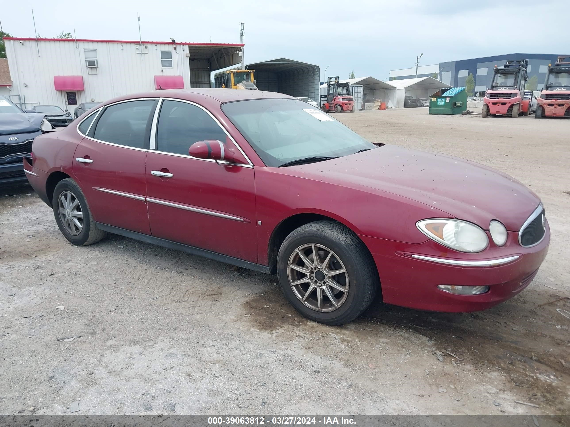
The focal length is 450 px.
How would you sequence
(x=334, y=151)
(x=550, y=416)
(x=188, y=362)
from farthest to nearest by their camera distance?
(x=334, y=151), (x=188, y=362), (x=550, y=416)

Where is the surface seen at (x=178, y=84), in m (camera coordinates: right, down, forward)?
(-6.73, -8.16, 28.58)

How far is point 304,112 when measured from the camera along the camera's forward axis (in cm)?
428

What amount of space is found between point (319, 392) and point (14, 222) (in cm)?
525

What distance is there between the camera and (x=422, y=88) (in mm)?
64938

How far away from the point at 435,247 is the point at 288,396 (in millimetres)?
1216

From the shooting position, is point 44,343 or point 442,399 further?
point 44,343

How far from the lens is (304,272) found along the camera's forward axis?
10.6ft

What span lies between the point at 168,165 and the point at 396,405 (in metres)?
2.57

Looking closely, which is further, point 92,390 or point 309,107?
point 309,107

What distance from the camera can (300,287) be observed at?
10.9 ft

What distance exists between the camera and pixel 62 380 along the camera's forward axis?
8.73 ft

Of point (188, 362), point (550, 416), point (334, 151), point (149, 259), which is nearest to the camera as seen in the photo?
point (550, 416)

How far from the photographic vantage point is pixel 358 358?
2850mm

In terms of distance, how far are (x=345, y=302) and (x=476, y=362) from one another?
0.88 metres

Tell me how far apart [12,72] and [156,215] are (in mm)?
27278

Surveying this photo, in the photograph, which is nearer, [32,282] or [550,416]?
[550,416]

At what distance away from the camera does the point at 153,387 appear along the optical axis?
2588mm

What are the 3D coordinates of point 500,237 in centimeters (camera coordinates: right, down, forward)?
(131, 15, 275)

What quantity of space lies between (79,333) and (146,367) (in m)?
0.74

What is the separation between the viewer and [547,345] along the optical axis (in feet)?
9.73

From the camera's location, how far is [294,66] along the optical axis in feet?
140

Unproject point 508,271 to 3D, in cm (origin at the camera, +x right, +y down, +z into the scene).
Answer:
(134, 35, 271)
